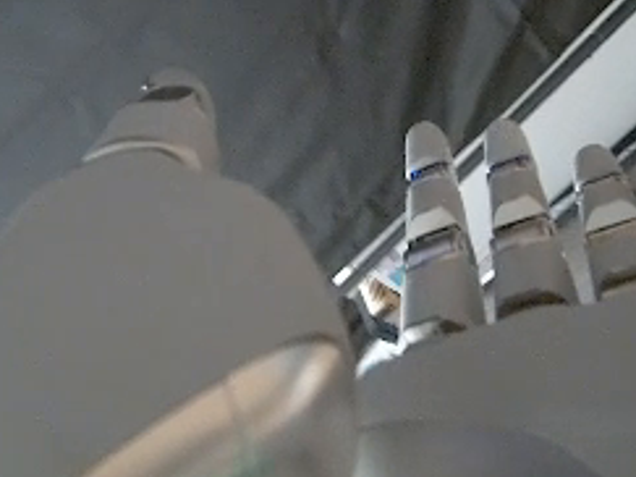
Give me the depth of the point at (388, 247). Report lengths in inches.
Roughly 29.6 in

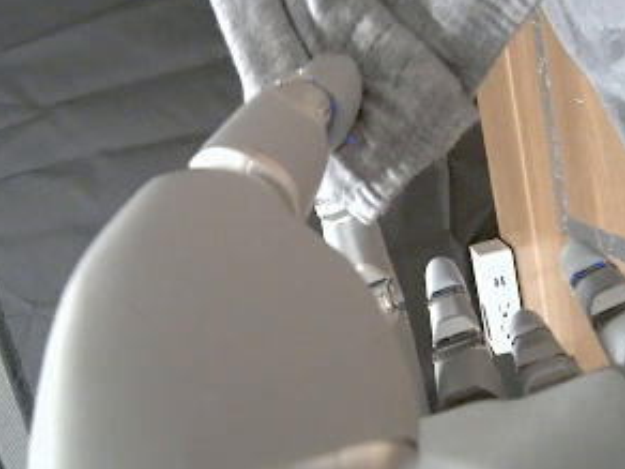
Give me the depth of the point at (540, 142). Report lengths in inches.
Roughly 18.2 in

